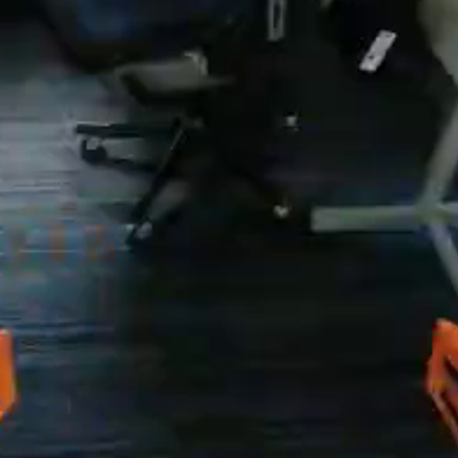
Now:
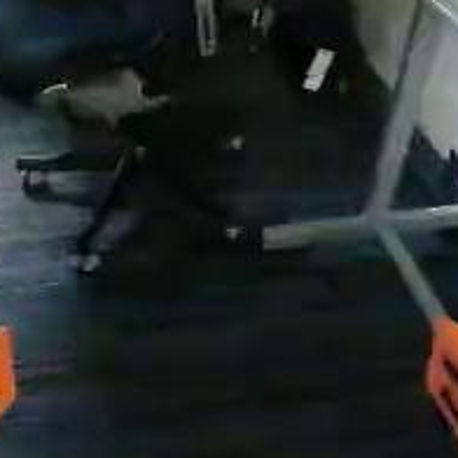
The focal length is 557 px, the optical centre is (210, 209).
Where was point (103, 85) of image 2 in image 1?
[169, 62]
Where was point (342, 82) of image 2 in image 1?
[401, 65]
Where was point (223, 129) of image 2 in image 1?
[279, 107]
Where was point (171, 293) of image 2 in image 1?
[218, 266]
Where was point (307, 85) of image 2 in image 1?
[364, 65]
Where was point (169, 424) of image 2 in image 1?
[210, 390]
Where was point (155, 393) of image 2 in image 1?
[198, 360]
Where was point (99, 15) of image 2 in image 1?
out of view
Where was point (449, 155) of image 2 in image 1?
out of view
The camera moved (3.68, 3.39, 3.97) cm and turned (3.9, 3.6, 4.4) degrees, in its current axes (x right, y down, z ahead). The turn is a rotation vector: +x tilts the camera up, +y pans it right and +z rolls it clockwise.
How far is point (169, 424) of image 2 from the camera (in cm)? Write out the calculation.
Same point in image 1: (210, 390)
Lens distortion: small
With the camera's turn undone = (210, 390) rotated by (-3.9, -3.6, -4.4) degrees = (190, 434)
Parallax in x = 190 - 169 = 21 px
Pixels from centre = 190 - 210 = -20 px
Depth = (focal length × move right - pixels from centre × move ahead) / parallax = (557 × 3.68 - (-20) × 3.97) / 21 = (2049.76 - (-79.4)) / 21 = 2129.16 / 21 = 101.4 cm
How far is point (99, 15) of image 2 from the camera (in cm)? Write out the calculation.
Same point in image 1: out of view, so can't triangulate
Estimated depth ≈ 107.3 cm
